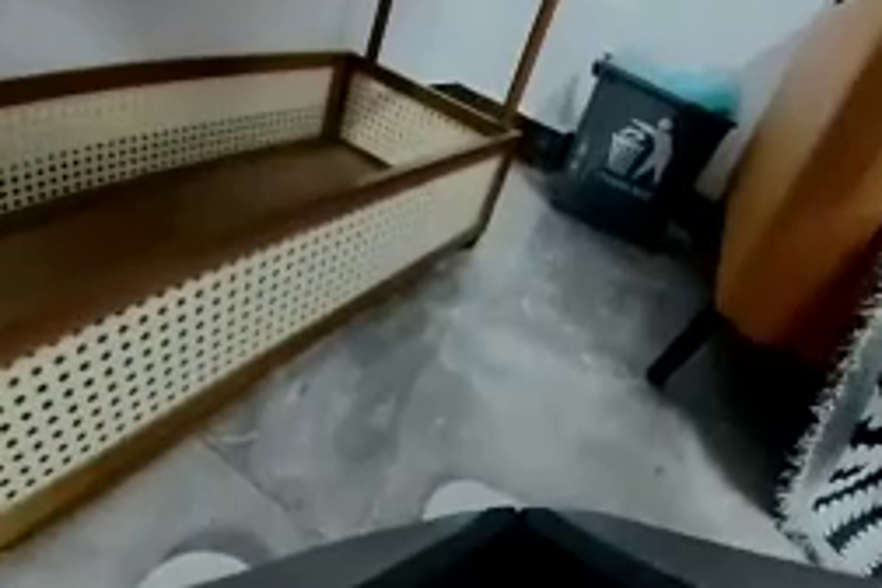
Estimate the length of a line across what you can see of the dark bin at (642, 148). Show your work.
Physical span ≈ 24.1 cm
Opposite edges: (575, 132), (693, 185)
Span in pixels = √((693 - 575)² + (185 - 132)²) = 129 px
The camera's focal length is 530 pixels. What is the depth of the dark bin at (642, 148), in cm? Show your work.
Depth = focal length × physical span / span in pixels = 530 × 24.1 / 129 = 99.0 cm
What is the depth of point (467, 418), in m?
0.509
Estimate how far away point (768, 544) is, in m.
0.494
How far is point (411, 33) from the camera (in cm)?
98.2
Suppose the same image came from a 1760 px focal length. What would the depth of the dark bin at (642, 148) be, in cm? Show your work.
Depth = focal length × physical span / span in pixels = 1760 × 24.1 / 129 = 328.8 cm
